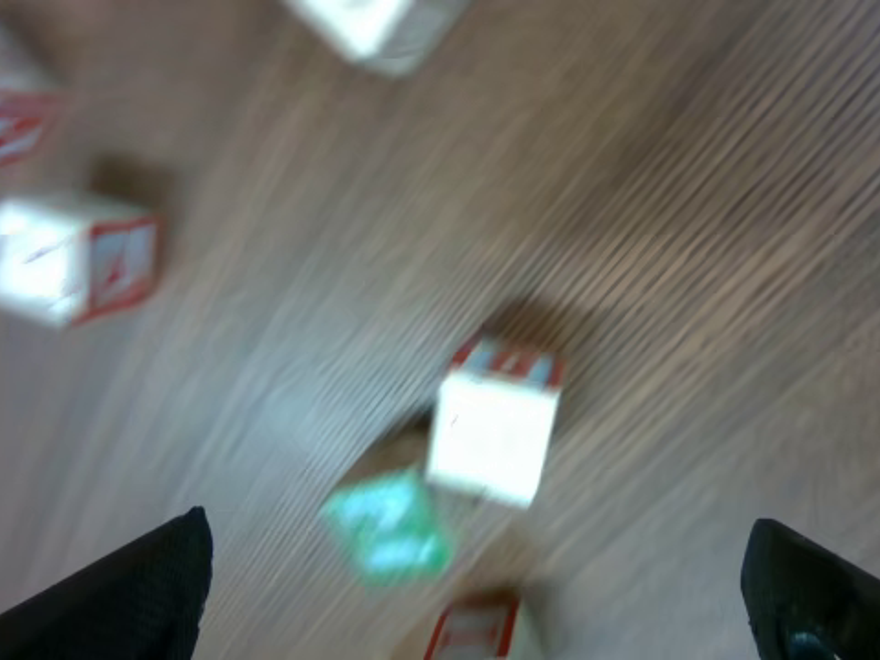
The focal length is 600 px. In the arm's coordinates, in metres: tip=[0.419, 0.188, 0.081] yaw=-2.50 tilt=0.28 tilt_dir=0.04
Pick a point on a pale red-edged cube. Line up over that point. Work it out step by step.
Pale red-edged cube: at (484, 631)
Spot straight below the gripper: (530, 409)
Gap right in the picture ~ -0.014 m
Gap up in the picture ~ -0.084 m
Picture right, in the arm's axes = (cos(yaw), sin(yaw)) = (cos(-2.50), sin(-2.50)) = (-0.801, -0.598)
Picture up, in the arm's axes = (-sin(yaw), cos(yaw)) = (0.598, -0.801)
Move = gap right * picture right + gap up * picture up = -0.014 * (-0.801, -0.598) + (-0.084) * (0.598, -0.801) = (-0.039, 0.076) m
Target = tip + move = (0.419, 0.188) + (-0.039, 0.076) = (0.380, 0.264) m
Distance to move = sqrt((-0.039)**2 + 0.076**2) = 0.085 m
Lined up before moving (within 0.02 m)? 0.085 >= 0.02, so no
